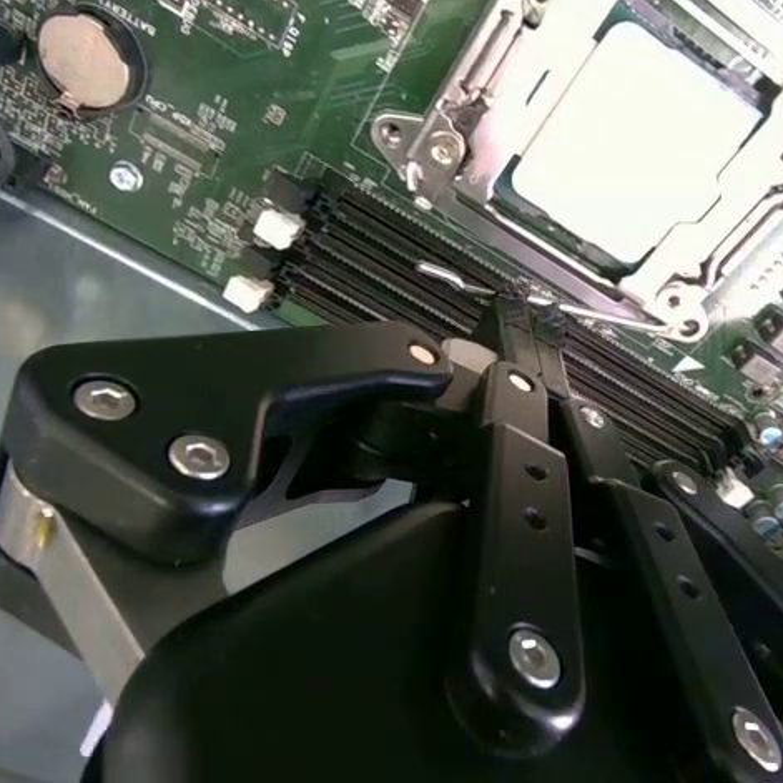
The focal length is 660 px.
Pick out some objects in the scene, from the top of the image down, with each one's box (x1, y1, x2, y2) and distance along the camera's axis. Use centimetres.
1. black RAM slot: [279, 178, 746, 472], 17.1 cm
2. cylindrical capacitor: [753, 409, 783, 449], 19.0 cm
3. cylindrical capacitor: [743, 499, 780, 535], 20.9 cm

